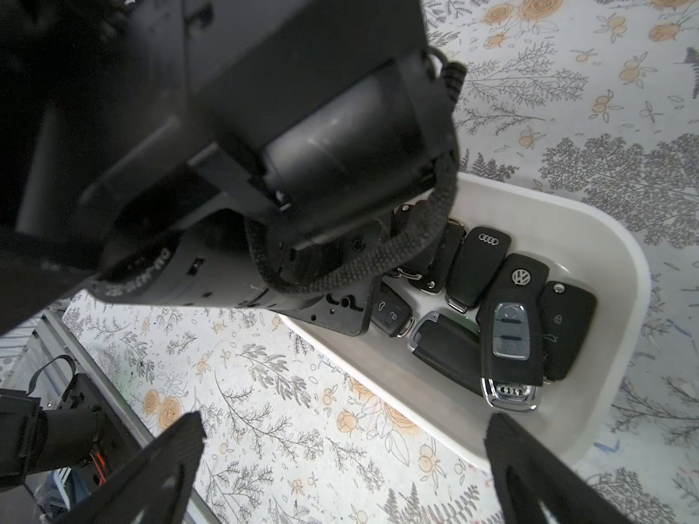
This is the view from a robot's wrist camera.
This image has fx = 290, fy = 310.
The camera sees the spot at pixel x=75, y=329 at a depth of 49.7 cm.
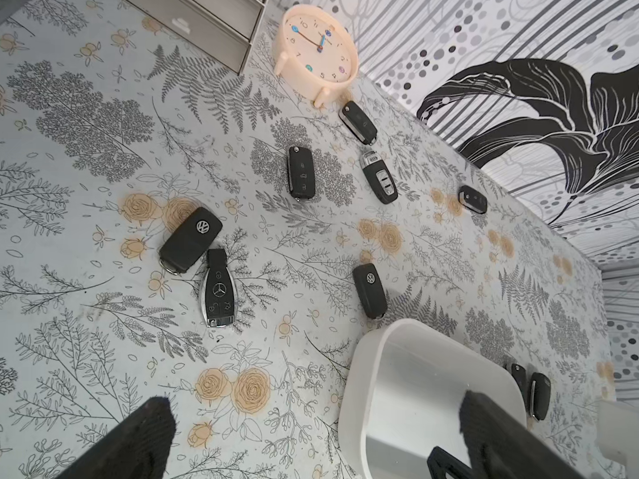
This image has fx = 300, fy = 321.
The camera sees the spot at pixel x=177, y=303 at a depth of 29.0 cm.
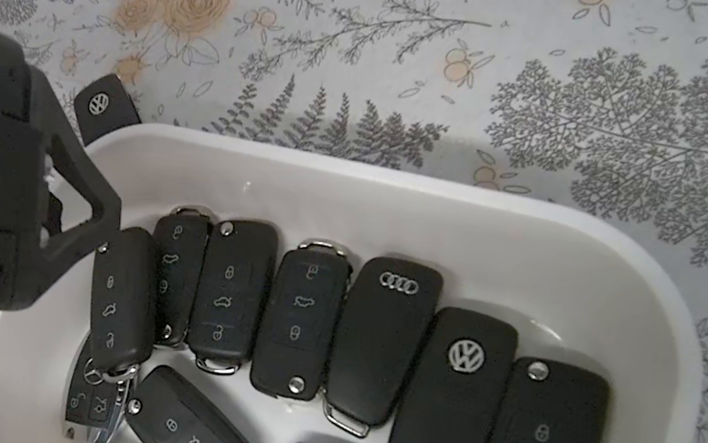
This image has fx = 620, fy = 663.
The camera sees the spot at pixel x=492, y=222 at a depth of 23.6 cm.
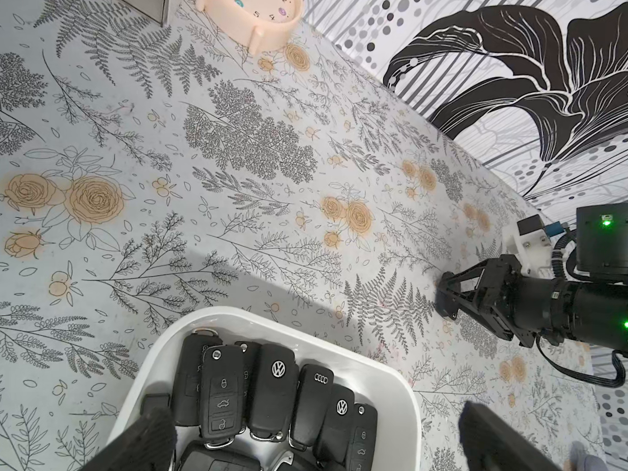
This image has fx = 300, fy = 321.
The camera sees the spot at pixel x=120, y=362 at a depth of 22.9 cm.
